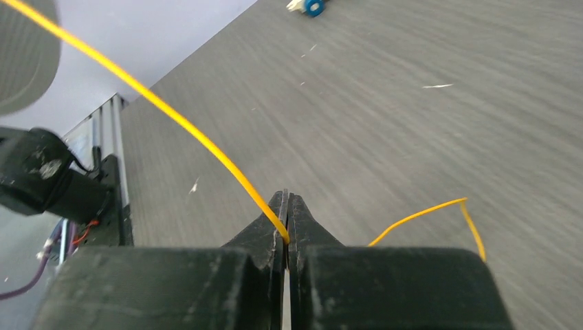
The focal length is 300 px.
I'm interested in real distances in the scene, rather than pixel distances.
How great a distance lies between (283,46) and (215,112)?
142 millimetres

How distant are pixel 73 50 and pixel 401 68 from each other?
1.958 ft

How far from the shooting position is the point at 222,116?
42.0 centimetres

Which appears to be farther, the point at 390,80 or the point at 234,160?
the point at 234,160

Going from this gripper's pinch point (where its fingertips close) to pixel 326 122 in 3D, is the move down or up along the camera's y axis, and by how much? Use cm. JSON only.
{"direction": "up", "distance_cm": 6.4}

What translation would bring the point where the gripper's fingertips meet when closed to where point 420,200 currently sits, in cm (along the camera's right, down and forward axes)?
(10.5, 1.1, 8.8)

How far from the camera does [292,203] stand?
0.125 metres

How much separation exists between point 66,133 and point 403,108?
0.699 meters

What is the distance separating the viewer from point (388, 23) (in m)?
0.367

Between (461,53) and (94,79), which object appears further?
(94,79)

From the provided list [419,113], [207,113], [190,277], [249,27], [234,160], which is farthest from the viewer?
[249,27]

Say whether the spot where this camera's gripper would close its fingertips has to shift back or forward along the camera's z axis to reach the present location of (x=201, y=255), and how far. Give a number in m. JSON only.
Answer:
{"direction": "back", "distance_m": 0.116}

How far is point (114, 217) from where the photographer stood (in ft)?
1.278

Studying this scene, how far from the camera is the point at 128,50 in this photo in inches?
23.50

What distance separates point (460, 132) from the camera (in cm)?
25.2

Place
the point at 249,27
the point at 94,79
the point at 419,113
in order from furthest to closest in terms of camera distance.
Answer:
the point at 94,79
the point at 249,27
the point at 419,113

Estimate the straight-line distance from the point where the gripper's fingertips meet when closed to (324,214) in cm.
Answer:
12.5

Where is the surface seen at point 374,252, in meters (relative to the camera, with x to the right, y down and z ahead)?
(0.009, 0.010, 0.034)

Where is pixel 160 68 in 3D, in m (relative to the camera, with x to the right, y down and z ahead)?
(-0.289, -0.213, 0.644)

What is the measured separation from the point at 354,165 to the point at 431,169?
0.220 ft

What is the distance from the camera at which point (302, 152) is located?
31.9 centimetres

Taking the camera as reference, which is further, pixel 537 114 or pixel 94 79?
pixel 94 79

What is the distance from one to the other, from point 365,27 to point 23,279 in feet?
1.931

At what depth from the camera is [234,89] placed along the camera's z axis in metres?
0.442

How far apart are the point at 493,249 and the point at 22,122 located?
2.626 feet

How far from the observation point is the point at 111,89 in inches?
24.77

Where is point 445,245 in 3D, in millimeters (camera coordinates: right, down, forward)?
(109, 57, 213)
